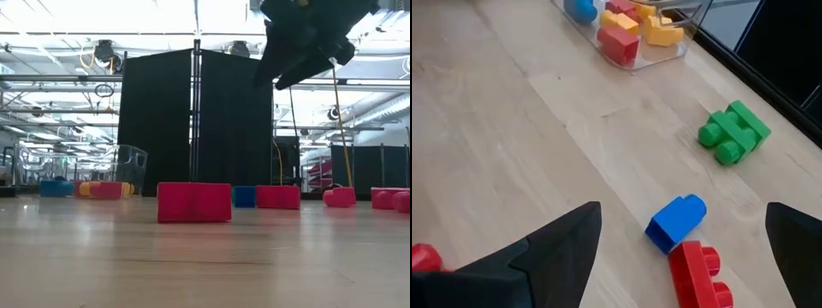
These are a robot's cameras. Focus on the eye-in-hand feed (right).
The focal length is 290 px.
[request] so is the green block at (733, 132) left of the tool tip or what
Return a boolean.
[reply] false
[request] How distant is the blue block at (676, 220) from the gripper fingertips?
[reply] 15.7 centimeters in a straight line.
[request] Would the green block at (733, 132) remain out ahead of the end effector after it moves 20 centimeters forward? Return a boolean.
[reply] true
